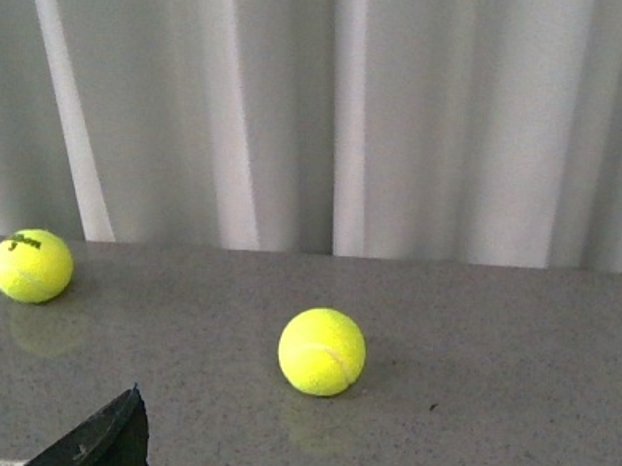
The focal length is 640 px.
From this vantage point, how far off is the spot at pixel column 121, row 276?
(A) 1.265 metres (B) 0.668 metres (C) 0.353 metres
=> B
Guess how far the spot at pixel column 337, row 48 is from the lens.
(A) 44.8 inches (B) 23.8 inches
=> B
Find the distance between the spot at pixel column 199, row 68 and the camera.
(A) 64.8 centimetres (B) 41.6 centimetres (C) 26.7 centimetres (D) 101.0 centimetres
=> A
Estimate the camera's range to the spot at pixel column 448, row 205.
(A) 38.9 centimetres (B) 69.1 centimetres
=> B
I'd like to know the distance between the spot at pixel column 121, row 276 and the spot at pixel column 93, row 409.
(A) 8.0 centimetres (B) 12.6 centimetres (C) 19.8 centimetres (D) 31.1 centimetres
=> C
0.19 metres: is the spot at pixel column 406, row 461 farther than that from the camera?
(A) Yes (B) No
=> A
